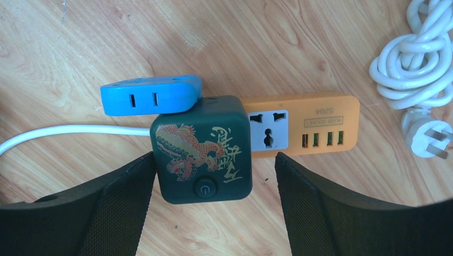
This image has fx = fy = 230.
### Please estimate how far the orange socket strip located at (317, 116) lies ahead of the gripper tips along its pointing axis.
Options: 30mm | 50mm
50mm

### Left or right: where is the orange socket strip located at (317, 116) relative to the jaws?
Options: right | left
right

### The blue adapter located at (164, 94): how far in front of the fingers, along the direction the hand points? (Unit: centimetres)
1.3cm.

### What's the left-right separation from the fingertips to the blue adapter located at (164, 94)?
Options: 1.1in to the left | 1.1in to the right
1.1in to the left

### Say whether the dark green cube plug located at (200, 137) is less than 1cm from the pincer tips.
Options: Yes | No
No

